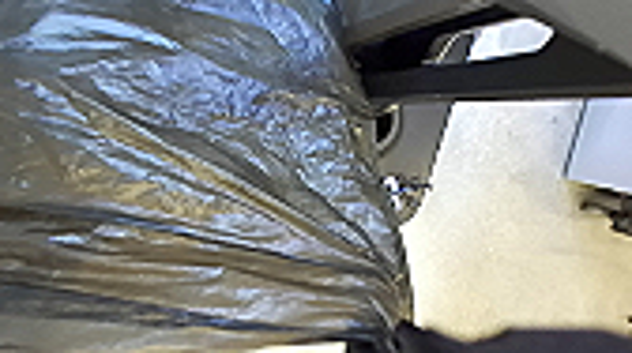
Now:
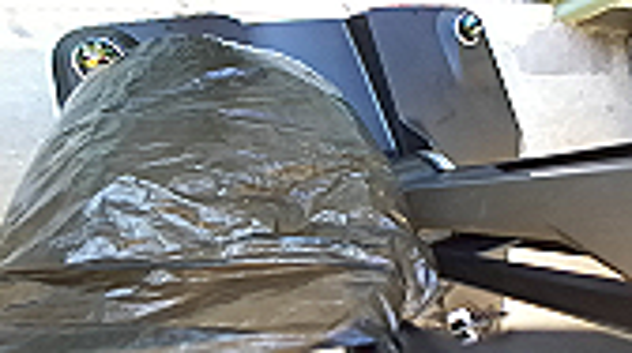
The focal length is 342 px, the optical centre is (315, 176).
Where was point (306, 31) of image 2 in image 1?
out of view
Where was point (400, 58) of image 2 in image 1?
out of view
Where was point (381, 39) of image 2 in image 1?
out of view
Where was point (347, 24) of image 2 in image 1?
out of view
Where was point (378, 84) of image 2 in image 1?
out of view
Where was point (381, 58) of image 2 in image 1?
out of view
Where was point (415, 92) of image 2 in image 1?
out of view
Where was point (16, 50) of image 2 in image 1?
out of view
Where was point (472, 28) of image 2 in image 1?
out of view
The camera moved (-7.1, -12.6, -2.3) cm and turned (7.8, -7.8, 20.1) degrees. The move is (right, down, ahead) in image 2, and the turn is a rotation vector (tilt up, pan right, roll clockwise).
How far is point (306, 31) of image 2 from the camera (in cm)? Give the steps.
Same point in image 1: out of view, so can't triangulate
Estimated depth ≈ 53.3 cm
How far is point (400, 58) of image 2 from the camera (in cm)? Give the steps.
Same point in image 1: out of view, so can't triangulate
Estimated depth ≈ 52.5 cm
